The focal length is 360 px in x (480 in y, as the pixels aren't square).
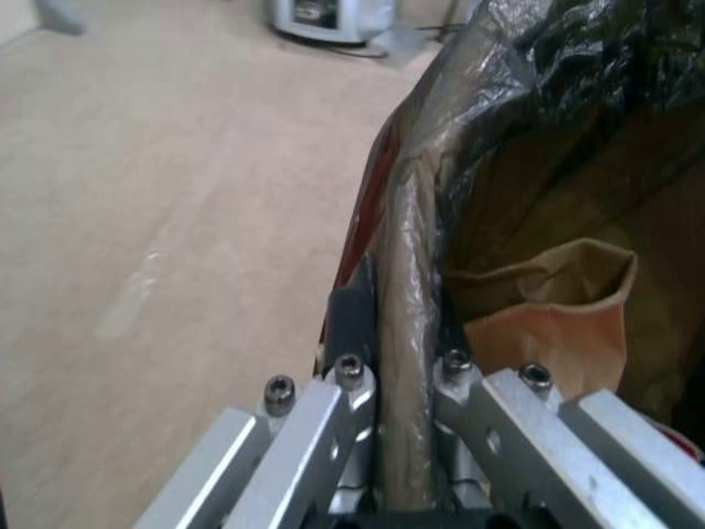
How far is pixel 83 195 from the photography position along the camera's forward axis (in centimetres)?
73.5

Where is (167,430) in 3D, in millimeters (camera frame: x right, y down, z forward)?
(-249, 165, 484)

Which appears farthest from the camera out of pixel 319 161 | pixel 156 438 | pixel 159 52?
pixel 159 52

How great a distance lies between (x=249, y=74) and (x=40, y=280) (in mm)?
733

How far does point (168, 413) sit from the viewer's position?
497mm

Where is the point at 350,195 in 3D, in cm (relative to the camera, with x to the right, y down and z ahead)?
(-0.1, -12.3, 81.2)

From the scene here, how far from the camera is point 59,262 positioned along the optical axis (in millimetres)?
631

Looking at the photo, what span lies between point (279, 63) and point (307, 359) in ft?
2.940

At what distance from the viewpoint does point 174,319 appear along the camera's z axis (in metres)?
0.585

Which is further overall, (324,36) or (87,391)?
(324,36)

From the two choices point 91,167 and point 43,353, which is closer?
point 43,353

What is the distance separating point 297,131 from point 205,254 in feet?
1.310

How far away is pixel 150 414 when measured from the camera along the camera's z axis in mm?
494

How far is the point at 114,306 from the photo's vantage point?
589 millimetres

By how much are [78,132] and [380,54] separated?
3.115ft

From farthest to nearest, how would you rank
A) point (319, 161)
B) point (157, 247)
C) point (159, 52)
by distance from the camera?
point (159, 52)
point (319, 161)
point (157, 247)

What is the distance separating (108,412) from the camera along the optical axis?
0.491 m

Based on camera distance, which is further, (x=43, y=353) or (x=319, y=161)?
(x=319, y=161)

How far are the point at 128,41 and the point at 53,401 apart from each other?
1.028m

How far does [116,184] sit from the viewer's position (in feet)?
2.503

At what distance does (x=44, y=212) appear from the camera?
69.8 cm

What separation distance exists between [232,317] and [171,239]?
20.2cm

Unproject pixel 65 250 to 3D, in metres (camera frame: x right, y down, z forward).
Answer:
(-0.521, -0.024, 0.647)
